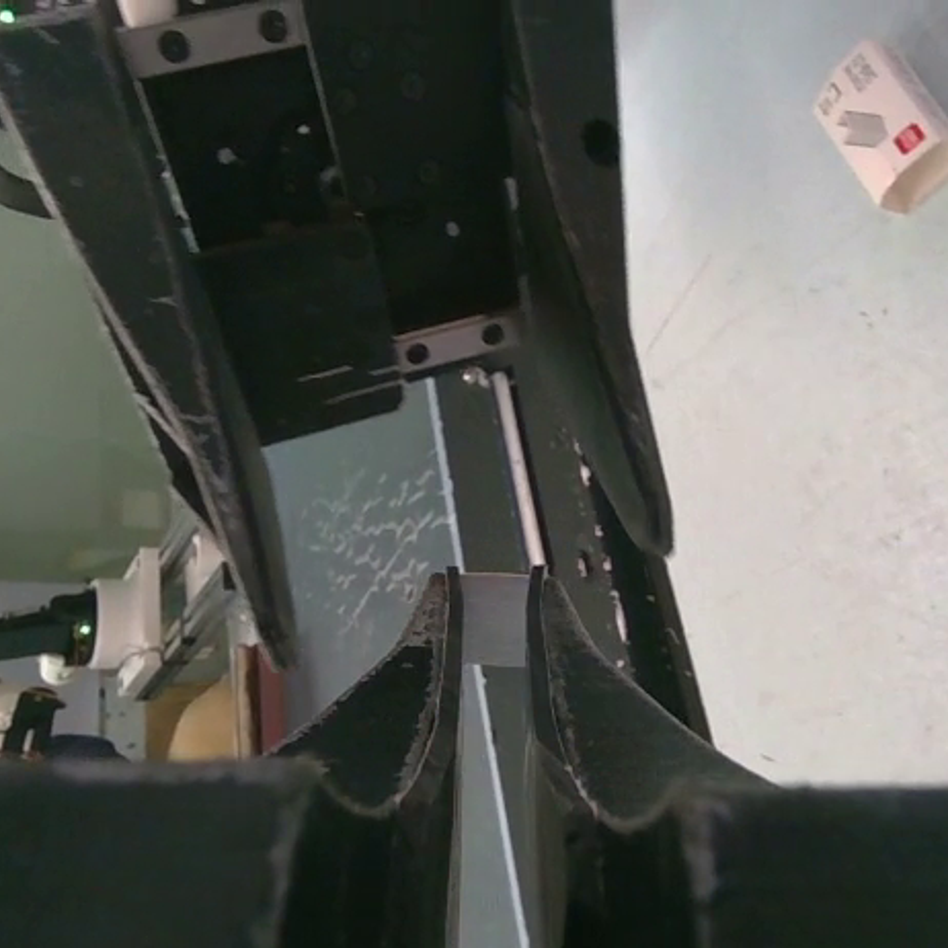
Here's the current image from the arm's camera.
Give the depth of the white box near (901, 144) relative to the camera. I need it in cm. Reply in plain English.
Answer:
The estimated depth of the white box near (901, 144) from the camera is 28.8 cm.
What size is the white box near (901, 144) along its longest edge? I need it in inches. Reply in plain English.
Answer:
Along its longest axis, the white box near (901, 144) measures 2.2 in.
